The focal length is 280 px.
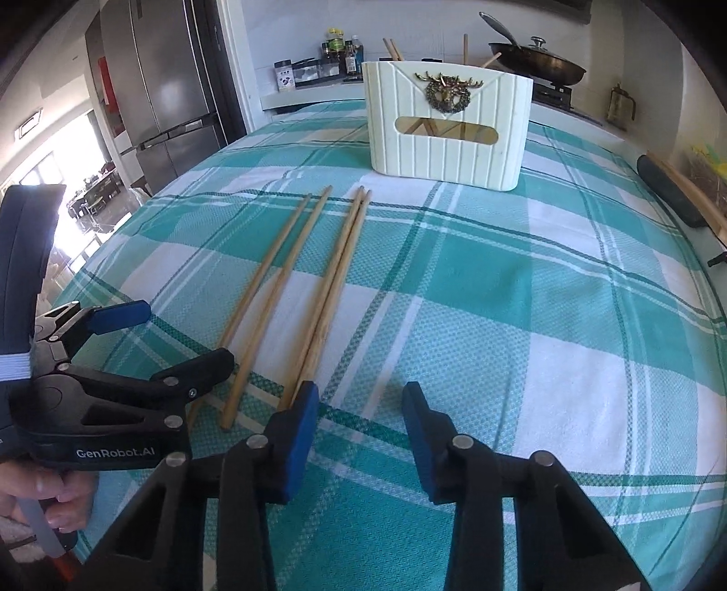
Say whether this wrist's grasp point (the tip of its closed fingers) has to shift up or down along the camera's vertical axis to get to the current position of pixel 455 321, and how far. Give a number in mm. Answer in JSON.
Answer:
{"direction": "up", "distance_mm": 33}

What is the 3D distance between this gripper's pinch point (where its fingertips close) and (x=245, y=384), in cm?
6.2

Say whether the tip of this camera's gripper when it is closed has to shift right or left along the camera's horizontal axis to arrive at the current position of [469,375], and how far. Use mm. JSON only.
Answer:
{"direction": "right", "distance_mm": 53}

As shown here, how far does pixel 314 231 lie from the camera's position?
0.699 feet

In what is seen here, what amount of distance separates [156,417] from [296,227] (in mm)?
180

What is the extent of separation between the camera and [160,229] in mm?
266

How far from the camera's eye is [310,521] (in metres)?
0.092

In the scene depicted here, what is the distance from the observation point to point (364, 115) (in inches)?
18.43

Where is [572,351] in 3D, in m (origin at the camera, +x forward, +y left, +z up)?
(0.127, -0.125, -0.021)

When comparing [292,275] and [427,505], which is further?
[292,275]

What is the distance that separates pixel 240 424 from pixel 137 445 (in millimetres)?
59

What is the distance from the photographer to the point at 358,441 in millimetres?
114

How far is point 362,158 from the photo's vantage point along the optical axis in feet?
0.993

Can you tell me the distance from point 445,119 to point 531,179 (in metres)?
0.139

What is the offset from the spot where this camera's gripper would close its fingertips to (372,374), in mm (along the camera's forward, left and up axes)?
(4, -6, 7)

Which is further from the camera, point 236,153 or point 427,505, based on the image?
point 236,153

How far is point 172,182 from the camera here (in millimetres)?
380

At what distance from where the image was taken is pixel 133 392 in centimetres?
8.4

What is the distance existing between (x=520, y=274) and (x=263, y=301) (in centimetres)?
17.2

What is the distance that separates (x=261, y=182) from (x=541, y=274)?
302 mm

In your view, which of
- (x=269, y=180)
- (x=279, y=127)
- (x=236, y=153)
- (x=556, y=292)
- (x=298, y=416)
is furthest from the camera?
(x=279, y=127)

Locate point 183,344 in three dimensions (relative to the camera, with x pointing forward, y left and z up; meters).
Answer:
(0.158, 0.115, -0.020)

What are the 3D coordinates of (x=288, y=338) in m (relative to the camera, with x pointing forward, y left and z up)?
(0.153, 0.039, -0.013)

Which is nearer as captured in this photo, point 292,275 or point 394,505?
point 394,505

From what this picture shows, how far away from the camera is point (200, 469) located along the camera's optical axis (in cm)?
6.4

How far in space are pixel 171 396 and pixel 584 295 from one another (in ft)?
0.815

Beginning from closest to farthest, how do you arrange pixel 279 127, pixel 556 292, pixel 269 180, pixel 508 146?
pixel 556 292, pixel 508 146, pixel 269 180, pixel 279 127
